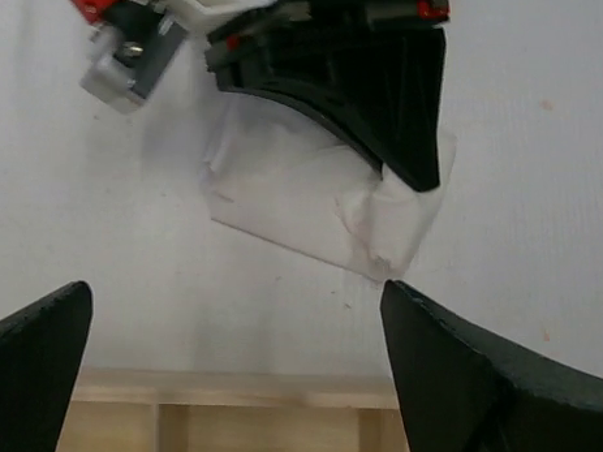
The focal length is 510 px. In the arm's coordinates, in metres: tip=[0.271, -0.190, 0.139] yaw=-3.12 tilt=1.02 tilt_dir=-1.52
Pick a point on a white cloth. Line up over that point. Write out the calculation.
White cloth: at (281, 183)
Going straight down, the gripper lands at: (258, 294)
Offset right in the picture: about 0.012 m
Offset up in the picture: about 0.061 m
Picture right, in the arm's axes = (cos(yaw), sin(yaw)) = (cos(-3.12), sin(-3.12)) = (-1.000, -0.022)
Picture up, in the arm's axes = (-sin(yaw), cos(yaw)) = (0.022, -1.000)
Move = offset right * picture right + offset up * picture up = 0.012 * (-1.000, -0.022) + 0.061 * (0.022, -1.000) = (-0.011, -0.061) m
Target = tip + move = (0.271, -0.190) + (-0.011, -0.061) = (0.260, -0.251) m
Length of the move = sqrt((-0.011)^2 + (-0.061)^2) = 0.062 m
Lined up to begin with (within 0.02 m)? 0.062 >= 0.02, so no
